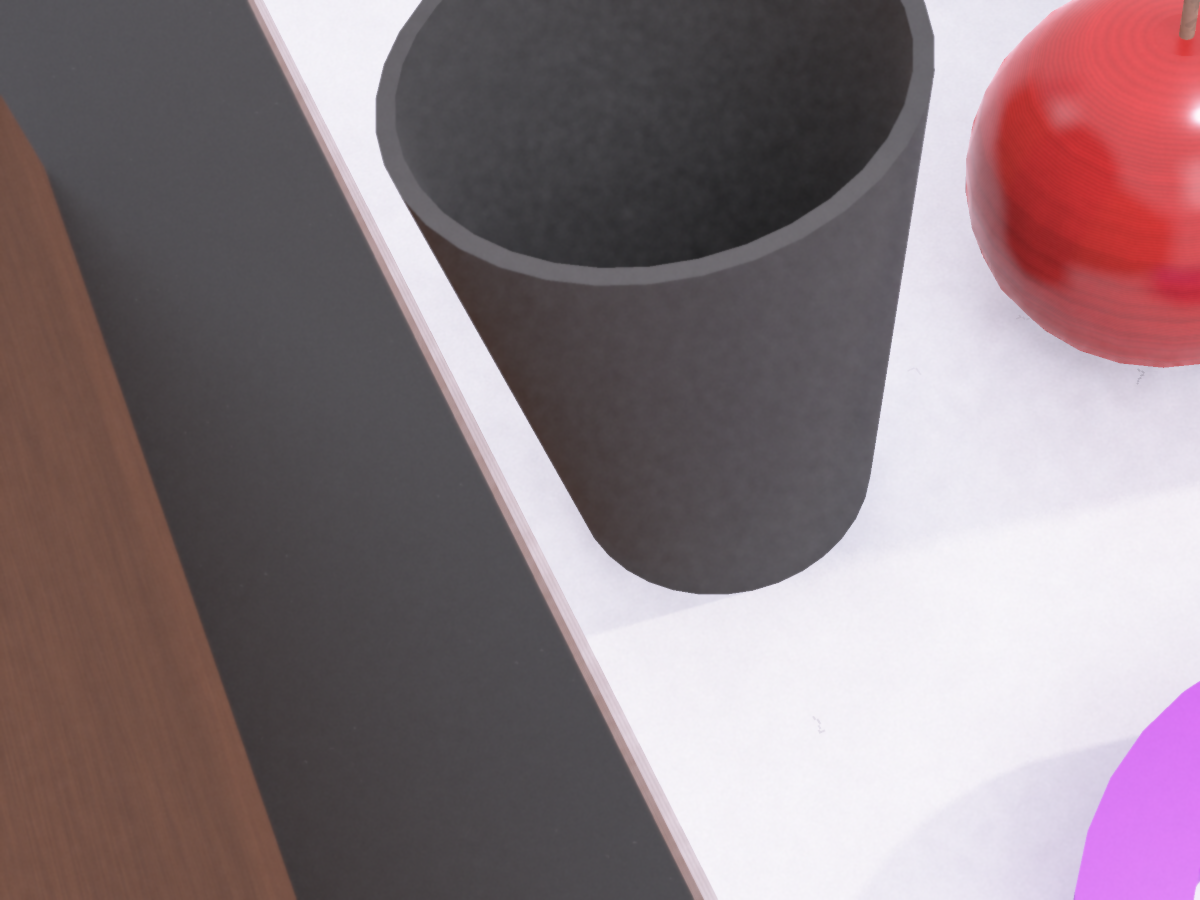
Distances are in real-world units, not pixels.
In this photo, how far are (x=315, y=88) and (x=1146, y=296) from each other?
21.0 cm

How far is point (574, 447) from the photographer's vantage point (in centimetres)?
28.1

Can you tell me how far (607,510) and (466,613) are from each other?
1063mm

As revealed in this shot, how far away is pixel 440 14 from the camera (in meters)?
0.268

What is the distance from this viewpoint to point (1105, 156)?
28.7 cm

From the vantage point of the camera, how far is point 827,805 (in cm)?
29.3

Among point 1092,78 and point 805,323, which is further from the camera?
point 1092,78

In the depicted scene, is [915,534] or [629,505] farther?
[915,534]

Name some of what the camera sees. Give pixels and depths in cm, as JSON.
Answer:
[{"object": "cup", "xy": [662, 163], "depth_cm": 31.1}]

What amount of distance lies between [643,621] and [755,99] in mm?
96

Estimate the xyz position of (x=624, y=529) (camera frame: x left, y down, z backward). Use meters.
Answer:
(-0.004, 0.014, -0.304)

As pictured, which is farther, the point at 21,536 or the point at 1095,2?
the point at 21,536

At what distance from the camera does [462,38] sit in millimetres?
274

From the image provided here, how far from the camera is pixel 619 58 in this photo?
0.294m

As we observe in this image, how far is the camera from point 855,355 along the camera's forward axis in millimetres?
267

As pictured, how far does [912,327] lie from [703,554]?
75 millimetres

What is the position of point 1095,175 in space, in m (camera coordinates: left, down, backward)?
(-0.082, -0.046, -0.289)

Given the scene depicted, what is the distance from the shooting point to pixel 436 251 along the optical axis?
250mm
